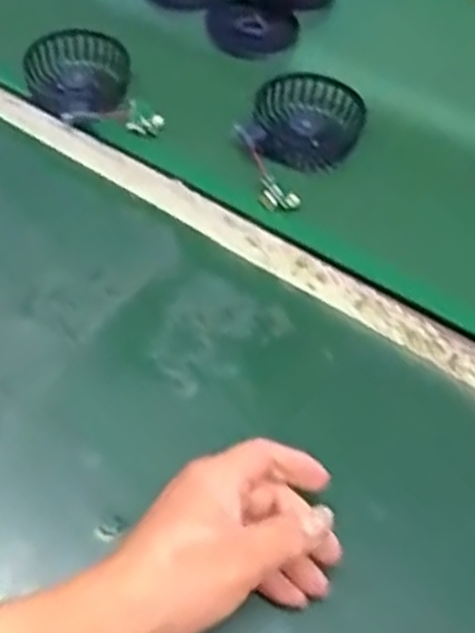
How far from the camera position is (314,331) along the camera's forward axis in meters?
0.517

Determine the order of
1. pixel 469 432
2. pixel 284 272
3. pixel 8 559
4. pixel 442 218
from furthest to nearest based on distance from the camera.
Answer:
1. pixel 442 218
2. pixel 284 272
3. pixel 469 432
4. pixel 8 559

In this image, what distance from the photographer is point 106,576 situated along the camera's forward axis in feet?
1.157

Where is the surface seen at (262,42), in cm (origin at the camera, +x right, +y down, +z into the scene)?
(2.3, -25.3, 71.2)

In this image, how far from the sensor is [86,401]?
473mm

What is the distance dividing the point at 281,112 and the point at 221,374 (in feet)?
0.831

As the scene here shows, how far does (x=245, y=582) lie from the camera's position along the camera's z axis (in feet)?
1.180

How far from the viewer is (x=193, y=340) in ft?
1.666

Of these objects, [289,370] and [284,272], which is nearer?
[289,370]

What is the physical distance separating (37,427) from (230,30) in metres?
0.436

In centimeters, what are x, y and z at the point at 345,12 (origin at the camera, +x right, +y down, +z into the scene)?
(10.2, -29.1, 74.4)

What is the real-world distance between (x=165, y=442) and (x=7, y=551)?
0.362 ft

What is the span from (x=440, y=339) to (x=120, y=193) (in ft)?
0.819

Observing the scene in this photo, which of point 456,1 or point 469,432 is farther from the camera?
point 456,1

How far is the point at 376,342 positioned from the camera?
1.709 feet

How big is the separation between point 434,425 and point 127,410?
0.184m

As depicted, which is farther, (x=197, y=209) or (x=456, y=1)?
(x=456, y=1)

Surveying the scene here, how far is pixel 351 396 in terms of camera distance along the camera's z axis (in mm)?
488

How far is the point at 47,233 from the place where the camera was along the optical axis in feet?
1.784

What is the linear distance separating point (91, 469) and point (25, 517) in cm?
4.7

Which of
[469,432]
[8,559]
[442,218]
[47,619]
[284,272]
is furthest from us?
[442,218]

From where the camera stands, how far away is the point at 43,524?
43.5 cm

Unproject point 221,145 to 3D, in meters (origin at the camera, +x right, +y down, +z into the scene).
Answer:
(-0.016, -0.165, 0.743)
